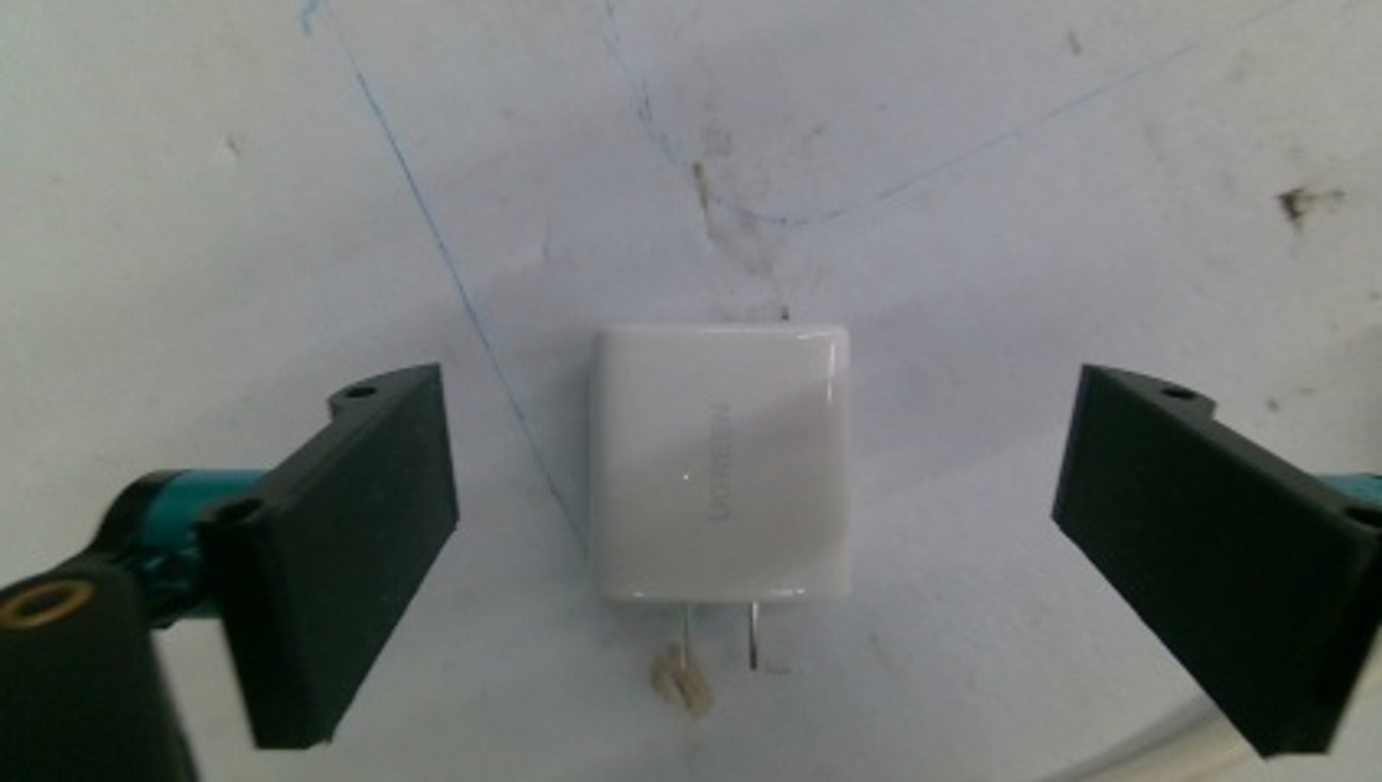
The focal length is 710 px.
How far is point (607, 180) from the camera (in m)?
0.15
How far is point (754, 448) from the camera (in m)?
0.12
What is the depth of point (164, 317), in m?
0.15
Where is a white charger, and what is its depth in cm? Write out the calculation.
Position in the image: (718, 399)
Edges: (720, 327), (720, 601)
Apparent size = 601 - 327 = 274 px
True size: about 4.7 cm
Distance from the camera = focal length * true size / apparent size = 710 * 4.7 / 274 = 12.2 cm
